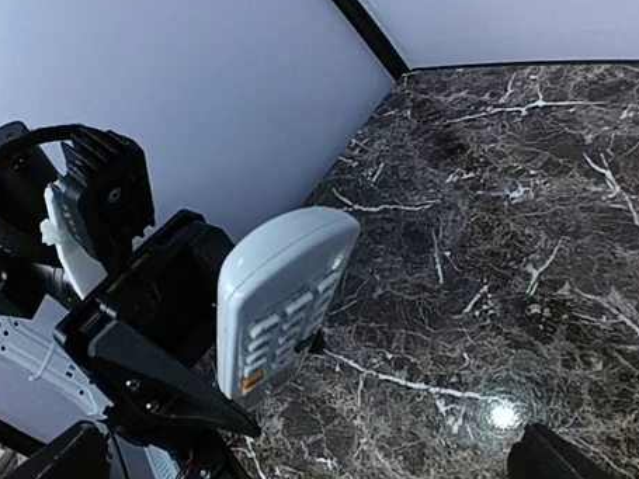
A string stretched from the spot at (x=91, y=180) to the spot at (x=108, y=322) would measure 7.8cm.
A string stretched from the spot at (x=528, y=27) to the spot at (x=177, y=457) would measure 81.8cm.
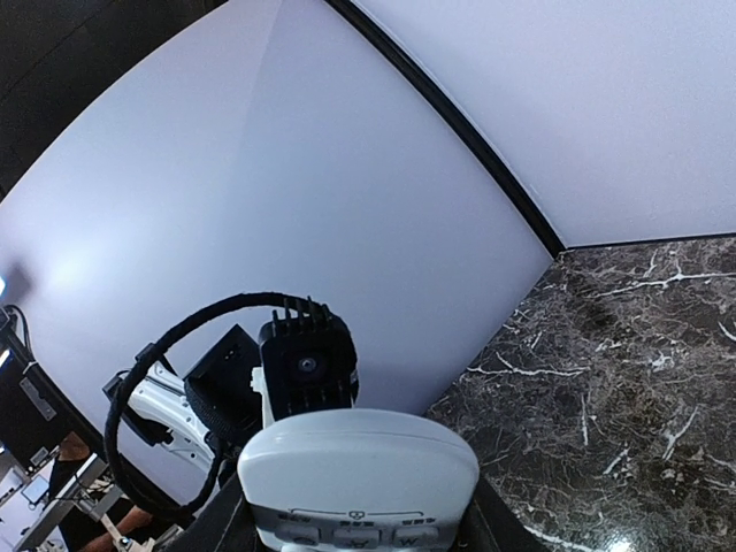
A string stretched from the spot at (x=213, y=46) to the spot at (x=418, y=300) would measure 68.9cm.
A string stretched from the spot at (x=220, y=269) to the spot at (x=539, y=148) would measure 65.7cm.
